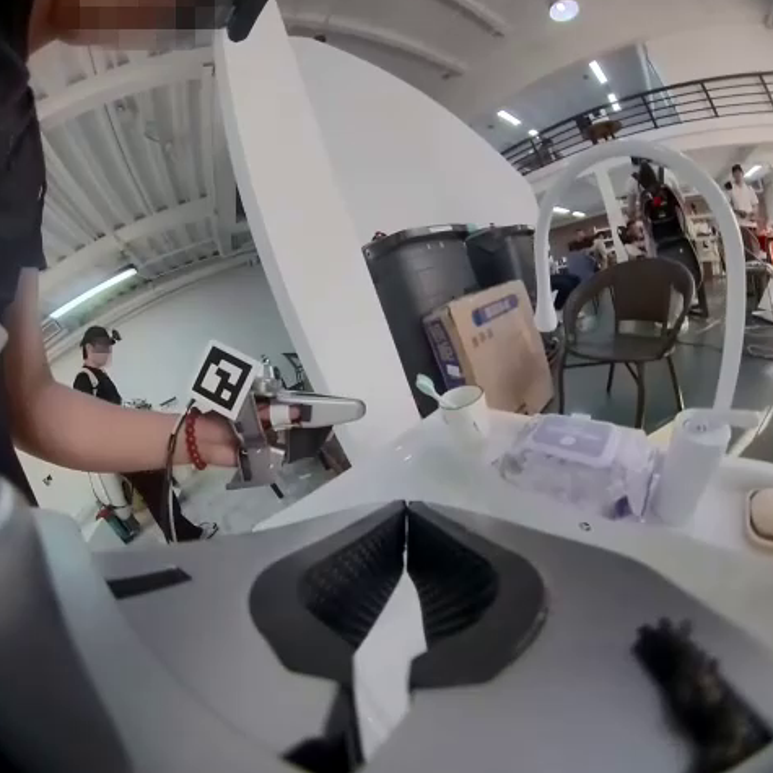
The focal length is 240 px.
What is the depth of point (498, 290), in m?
1.040
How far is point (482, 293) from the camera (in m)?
0.966
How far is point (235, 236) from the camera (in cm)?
254.8
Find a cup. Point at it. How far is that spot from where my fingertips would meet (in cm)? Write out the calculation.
Where the fingertips would meet: pixel (395, 494), depth ≈ 10.7 cm
Cup: pixel (466, 430), depth ≈ 38.1 cm
Forward = object depth - fingertip depth = 38.1 - 10.7 = 27.4 cm
Right of the fingertips ≈ 9.6 cm
Down from the fingertips ≈ 2.9 cm
Distance = sqrt(forward^2 + right^2 + down^2) = sqrt(27.4^2 + 9.6^2 + 2.9^2) = 29.2 cm
